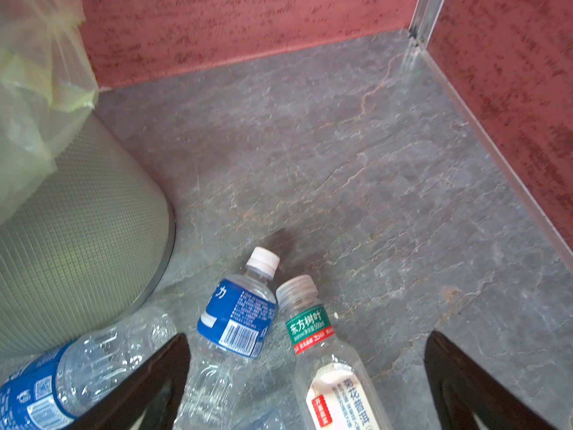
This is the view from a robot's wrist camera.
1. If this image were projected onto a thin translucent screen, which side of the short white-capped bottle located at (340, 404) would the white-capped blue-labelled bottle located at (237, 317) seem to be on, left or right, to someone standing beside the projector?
left
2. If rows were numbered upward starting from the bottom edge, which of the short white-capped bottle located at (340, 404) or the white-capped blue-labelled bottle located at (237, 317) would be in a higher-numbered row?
the white-capped blue-labelled bottle
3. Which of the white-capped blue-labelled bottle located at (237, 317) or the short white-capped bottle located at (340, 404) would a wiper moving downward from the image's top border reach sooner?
the white-capped blue-labelled bottle
